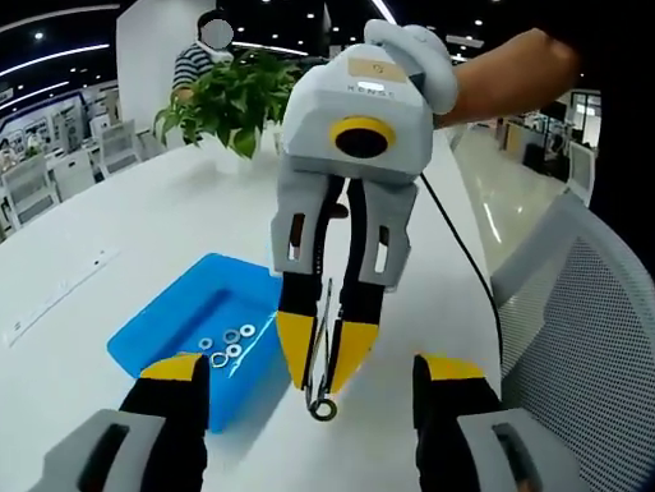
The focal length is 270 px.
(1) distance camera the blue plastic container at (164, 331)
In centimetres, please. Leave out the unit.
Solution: 23.0
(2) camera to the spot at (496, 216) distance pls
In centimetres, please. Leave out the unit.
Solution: 235.8
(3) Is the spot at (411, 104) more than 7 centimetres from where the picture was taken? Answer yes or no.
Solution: yes
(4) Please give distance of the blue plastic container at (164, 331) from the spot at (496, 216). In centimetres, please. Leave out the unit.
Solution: 287.3
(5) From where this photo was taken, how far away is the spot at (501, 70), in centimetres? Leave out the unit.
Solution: 16.8
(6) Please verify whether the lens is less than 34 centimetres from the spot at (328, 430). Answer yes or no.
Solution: yes
